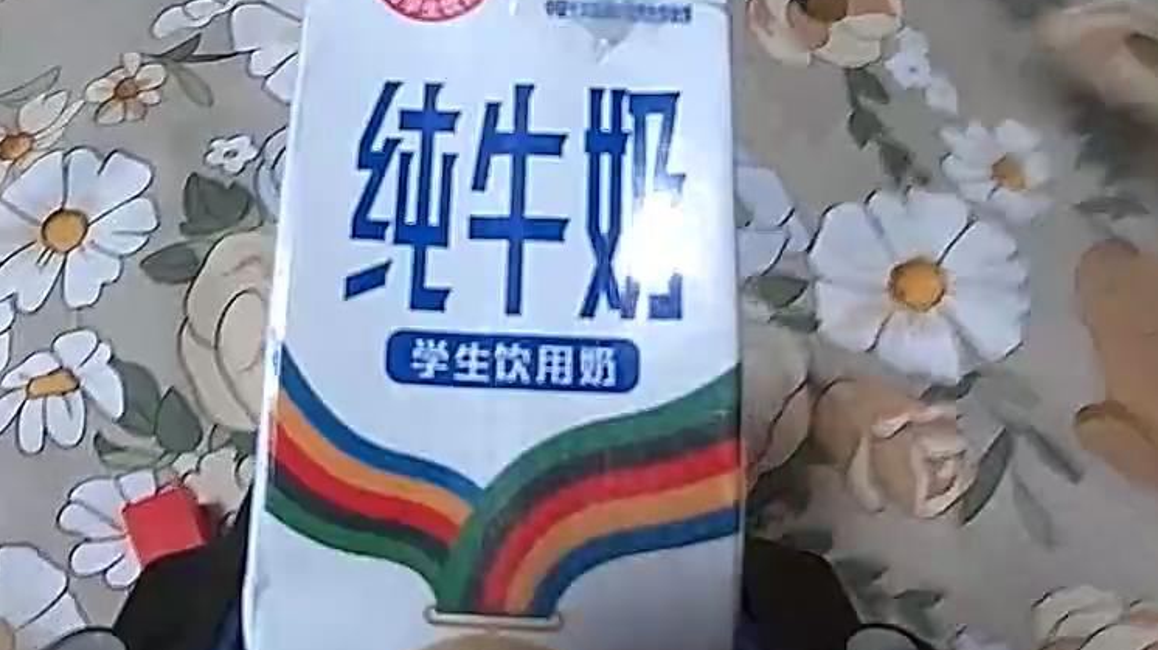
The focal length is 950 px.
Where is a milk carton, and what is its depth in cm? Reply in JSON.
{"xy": [502, 421], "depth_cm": 9.0}
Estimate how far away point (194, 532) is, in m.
0.244
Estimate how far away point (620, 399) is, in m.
0.090
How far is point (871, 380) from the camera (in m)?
0.279
